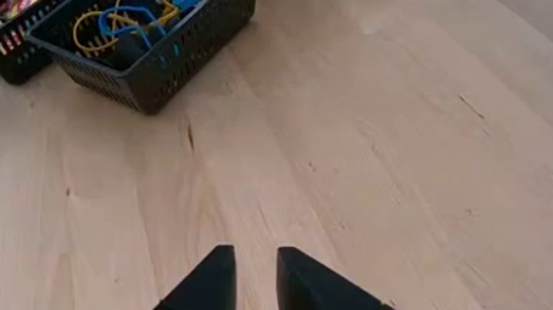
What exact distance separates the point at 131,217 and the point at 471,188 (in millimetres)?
191

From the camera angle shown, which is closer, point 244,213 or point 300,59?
point 244,213

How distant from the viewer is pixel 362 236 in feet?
0.81

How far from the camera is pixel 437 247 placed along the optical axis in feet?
0.79

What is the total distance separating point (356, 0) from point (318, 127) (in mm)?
137

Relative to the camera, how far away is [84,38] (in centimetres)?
35.5

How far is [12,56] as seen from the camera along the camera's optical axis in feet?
1.15

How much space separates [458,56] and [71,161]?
0.884 feet

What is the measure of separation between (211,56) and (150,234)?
15.5cm

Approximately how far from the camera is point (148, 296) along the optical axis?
0.24m

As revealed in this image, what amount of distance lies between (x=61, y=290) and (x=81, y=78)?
16.1cm

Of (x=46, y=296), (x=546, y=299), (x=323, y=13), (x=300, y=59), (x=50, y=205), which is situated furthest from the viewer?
(x=323, y=13)

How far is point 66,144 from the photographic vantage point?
320 mm

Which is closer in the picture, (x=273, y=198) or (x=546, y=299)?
(x=546, y=299)

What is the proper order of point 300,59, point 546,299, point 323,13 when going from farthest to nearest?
point 323,13
point 300,59
point 546,299

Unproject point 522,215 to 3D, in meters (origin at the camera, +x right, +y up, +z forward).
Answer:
(0.121, -0.031, 0.247)

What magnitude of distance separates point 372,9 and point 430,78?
8.8 cm

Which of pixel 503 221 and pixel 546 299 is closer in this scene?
pixel 546 299

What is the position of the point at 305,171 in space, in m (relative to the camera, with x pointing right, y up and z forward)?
(0.016, -0.010, 0.280)

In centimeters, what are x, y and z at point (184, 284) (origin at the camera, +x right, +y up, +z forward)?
(-1.6, -2.3, 8.0)

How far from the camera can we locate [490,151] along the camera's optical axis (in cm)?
27.5

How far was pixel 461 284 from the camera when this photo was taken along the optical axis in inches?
8.90

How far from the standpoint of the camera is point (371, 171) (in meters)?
0.28
